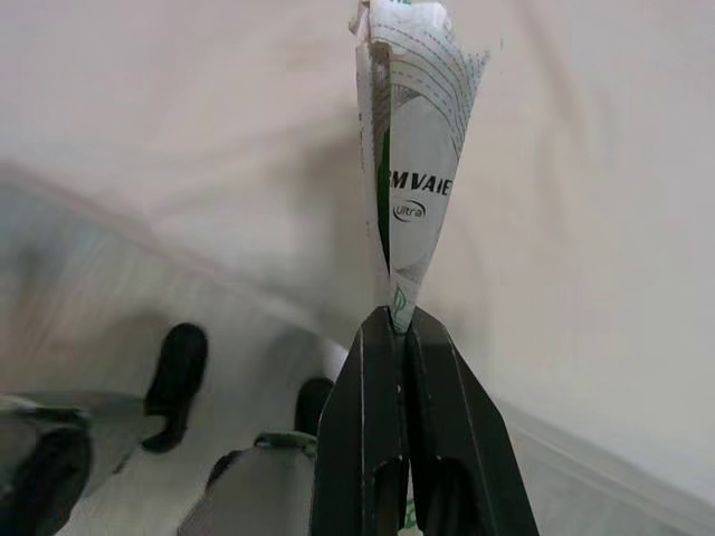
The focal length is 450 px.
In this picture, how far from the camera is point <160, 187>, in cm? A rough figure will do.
27

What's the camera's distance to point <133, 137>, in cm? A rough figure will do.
27

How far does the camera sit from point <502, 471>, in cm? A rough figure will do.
6

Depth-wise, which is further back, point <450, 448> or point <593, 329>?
point <593, 329>

